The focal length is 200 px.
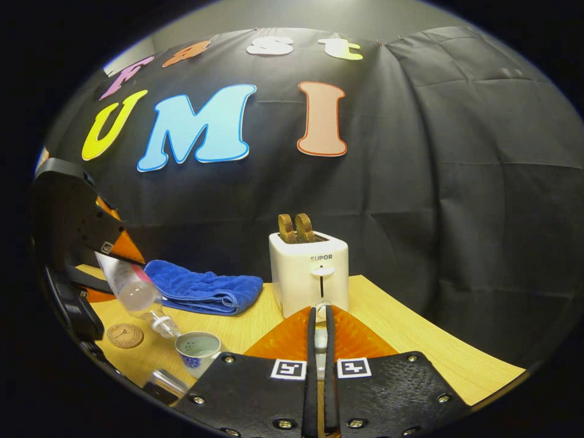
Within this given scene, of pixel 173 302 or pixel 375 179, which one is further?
pixel 375 179

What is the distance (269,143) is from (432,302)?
70.4 cm

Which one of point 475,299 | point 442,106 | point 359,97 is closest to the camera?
point 475,299

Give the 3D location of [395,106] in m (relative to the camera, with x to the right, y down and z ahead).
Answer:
(0.341, -0.456, 0.502)

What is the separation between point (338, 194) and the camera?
548 millimetres

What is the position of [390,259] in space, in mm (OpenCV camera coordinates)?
(296, 140, 521)

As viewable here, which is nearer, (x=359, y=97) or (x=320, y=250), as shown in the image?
(x=320, y=250)

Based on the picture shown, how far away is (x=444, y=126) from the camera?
382 millimetres

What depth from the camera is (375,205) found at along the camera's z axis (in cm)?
54.3

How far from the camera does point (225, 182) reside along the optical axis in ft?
1.585

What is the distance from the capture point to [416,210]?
1.522 ft

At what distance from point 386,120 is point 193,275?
0.809 meters

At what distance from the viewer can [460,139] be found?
1.145 ft

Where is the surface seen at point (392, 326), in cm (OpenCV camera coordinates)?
(16.4, 21.2, 25.2)

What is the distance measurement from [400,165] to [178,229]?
2.209 ft

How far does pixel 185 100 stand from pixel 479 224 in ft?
3.081

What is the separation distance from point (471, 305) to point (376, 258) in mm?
342

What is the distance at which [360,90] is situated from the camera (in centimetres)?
53.9

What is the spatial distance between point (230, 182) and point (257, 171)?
8.0 centimetres

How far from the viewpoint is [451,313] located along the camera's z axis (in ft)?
1.103

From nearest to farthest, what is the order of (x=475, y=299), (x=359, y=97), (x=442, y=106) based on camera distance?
(x=475, y=299) → (x=442, y=106) → (x=359, y=97)

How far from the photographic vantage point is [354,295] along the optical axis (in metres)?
0.405

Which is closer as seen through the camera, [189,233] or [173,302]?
[173,302]
